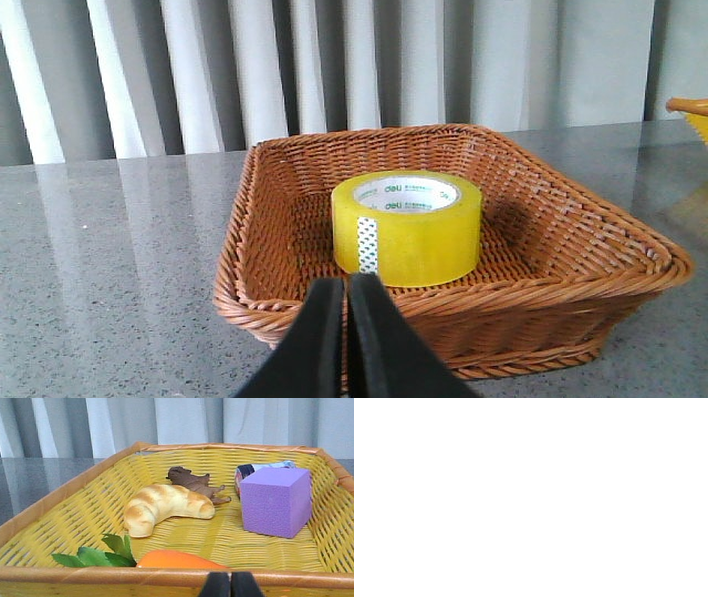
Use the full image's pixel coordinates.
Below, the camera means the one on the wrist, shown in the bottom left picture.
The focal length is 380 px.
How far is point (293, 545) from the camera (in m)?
0.387
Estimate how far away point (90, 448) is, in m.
0.755
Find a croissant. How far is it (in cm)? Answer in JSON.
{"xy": [166, 506], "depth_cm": 42.6}
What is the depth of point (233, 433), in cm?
71.5
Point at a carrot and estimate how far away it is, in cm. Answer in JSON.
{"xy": [177, 559], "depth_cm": 28.3}
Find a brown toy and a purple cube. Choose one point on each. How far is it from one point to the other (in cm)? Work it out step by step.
Brown toy: pixel (195, 482), depth ~ 49.0 cm
Purple cube: pixel (274, 501), depth ~ 39.1 cm
Offset across the image ~ 9.4 cm
Depth offset = 49.0 - 39.1 = 9.9 cm
Distance = sqrt(offset across the image**2 + depth offset**2) = sqrt(9.4**2 + 9.9**2) = 13.7 cm
